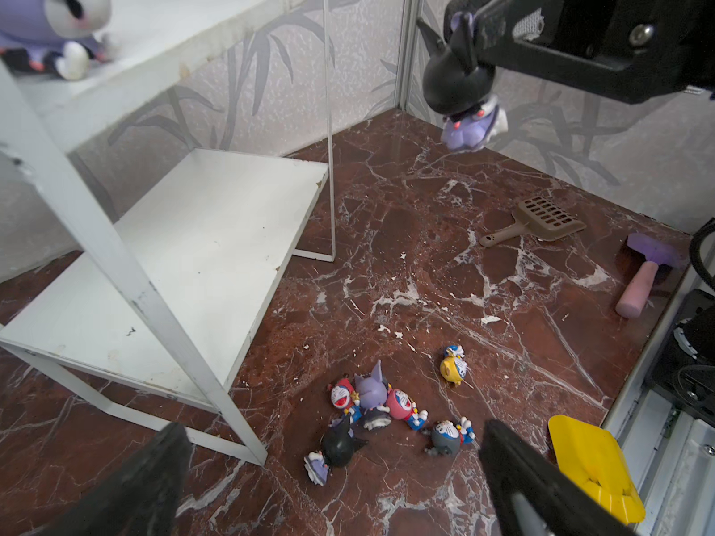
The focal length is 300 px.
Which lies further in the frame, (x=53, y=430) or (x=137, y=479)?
(x=53, y=430)

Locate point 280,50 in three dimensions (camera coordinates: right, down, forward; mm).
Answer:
(-164, -430, 621)

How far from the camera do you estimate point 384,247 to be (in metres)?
0.528

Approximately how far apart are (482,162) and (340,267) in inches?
17.16

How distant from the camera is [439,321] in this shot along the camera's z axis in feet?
1.437

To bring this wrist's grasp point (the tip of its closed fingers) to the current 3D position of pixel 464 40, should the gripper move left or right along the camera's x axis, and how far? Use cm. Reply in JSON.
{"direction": "right", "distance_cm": 5.3}

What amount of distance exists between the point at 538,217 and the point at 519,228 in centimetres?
3.4

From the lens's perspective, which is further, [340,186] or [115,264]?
[340,186]

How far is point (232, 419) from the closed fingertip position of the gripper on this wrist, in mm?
160

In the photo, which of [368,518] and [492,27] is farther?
[368,518]

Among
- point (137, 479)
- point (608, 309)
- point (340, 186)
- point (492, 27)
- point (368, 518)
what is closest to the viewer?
point (137, 479)

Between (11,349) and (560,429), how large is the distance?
20.80 inches

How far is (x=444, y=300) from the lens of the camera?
461mm

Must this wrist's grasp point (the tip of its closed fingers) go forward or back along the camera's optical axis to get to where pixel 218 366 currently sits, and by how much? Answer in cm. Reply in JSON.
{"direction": "forward", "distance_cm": 11.7}

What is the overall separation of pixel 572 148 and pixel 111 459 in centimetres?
94.4

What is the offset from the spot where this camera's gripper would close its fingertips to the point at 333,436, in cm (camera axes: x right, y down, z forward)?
(-1.7, 10.9, 21.1)

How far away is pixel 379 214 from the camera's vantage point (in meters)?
0.584

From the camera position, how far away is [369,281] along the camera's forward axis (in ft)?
1.570

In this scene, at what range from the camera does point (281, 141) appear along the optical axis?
733 mm

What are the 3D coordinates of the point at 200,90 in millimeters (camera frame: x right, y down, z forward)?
(-300, -316, 549)

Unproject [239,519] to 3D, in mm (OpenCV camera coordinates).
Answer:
(-116, 229, 286)

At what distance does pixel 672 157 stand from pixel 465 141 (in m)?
0.688

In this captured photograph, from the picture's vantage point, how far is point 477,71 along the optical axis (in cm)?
13.9

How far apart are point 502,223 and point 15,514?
742 mm

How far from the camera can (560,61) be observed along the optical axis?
0.134 m

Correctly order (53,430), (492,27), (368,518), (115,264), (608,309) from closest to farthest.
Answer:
(115,264)
(492,27)
(368,518)
(53,430)
(608,309)

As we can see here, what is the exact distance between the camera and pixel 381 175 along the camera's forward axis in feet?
2.188
